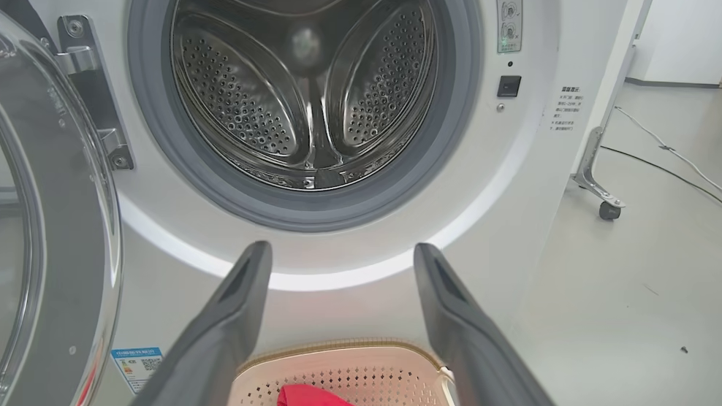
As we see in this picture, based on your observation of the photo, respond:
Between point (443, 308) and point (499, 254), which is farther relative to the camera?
point (499, 254)

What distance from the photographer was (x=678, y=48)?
8.511 feet

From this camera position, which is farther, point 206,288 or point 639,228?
point 639,228

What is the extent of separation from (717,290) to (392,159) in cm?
84.0

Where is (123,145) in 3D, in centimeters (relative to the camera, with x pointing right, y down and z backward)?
(-21.5, -5.2, -31.6)

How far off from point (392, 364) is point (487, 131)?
30.2 centimetres

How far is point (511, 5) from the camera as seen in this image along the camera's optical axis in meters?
0.307

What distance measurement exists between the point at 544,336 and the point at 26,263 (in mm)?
710

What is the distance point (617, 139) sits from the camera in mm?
1586

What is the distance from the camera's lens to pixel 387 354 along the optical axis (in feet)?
1.486

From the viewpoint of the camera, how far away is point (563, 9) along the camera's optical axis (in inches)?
11.83

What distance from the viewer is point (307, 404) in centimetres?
39.2

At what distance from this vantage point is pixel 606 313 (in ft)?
2.284

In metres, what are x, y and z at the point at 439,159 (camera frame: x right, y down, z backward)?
(0.081, -0.044, -0.374)

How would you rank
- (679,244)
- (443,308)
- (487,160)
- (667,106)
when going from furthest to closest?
(667,106) > (679,244) > (487,160) > (443,308)

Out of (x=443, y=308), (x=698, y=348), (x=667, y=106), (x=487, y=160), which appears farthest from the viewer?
(x=667, y=106)

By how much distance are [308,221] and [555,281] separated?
24.34 inches

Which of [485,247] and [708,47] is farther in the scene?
[708,47]

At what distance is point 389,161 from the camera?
1.302 feet

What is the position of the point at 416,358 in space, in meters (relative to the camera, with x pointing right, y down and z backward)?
(0.067, 0.189, -0.442)

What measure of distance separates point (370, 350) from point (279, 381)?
0.384 feet

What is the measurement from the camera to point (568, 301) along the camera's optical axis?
723mm

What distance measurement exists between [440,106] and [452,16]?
0.085 m
